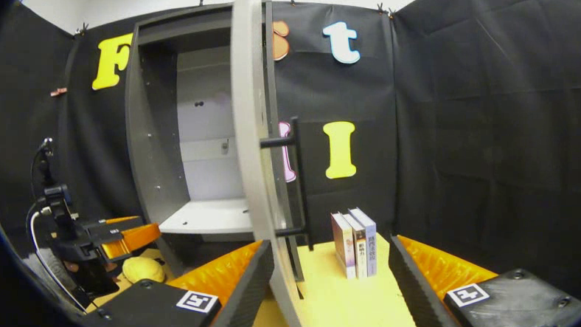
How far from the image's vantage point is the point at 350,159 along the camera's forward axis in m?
1.005

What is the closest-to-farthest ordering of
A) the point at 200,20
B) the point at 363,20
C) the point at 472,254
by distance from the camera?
the point at 200,20
the point at 472,254
the point at 363,20

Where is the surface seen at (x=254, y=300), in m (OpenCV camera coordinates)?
(-0.022, 0.081, 0.103)

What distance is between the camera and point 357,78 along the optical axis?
3.144 ft

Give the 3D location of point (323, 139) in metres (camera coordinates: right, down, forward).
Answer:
(0.137, -0.115, 0.975)

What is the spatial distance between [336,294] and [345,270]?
3.95 inches

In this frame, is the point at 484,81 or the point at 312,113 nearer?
the point at 484,81

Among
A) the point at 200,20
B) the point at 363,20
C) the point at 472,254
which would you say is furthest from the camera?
the point at 363,20

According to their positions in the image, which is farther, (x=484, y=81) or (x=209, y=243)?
(x=209, y=243)

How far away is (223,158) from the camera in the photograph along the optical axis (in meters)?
0.733

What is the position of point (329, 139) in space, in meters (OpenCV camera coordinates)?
(0.163, -0.116, 0.979)

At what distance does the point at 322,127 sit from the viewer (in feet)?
3.178

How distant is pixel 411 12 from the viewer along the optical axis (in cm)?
76.3

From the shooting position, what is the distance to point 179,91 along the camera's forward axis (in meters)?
0.704

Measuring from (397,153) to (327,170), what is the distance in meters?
0.349

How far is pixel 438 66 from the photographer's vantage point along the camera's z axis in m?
0.705

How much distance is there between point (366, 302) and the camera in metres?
0.514

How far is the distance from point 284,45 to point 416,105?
643 millimetres

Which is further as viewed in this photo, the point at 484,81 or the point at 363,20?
the point at 363,20

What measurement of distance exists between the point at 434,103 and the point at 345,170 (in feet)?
1.623

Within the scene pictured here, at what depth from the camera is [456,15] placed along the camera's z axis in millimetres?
535

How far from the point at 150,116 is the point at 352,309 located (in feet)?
2.537

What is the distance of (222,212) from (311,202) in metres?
0.488
